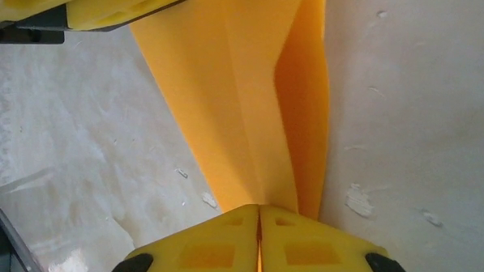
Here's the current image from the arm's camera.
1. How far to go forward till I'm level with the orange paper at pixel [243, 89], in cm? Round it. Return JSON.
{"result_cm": 2}
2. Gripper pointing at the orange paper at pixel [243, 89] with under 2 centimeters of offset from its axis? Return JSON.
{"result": false}
